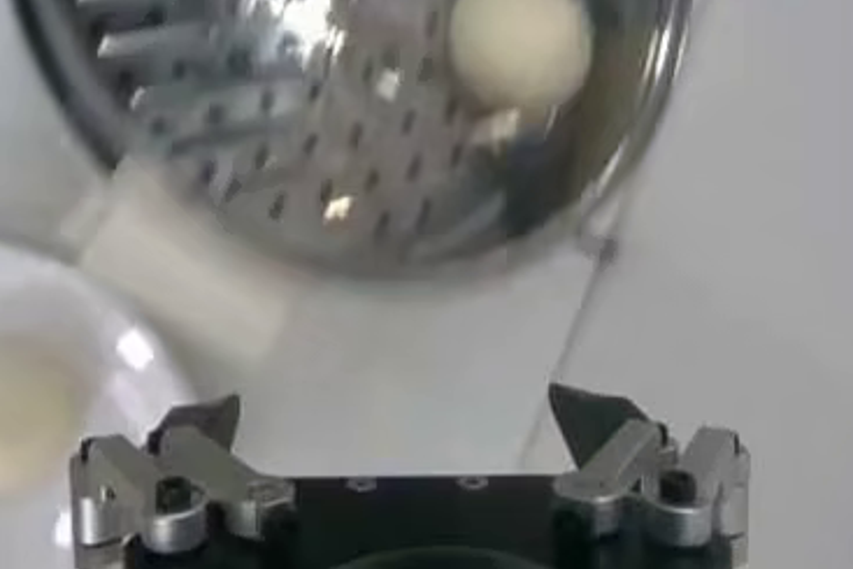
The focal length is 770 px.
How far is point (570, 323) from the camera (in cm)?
58.3
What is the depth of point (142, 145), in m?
0.323
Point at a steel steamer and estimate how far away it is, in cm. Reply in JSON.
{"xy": [70, 1], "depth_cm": 30.7}
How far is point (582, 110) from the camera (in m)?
0.367
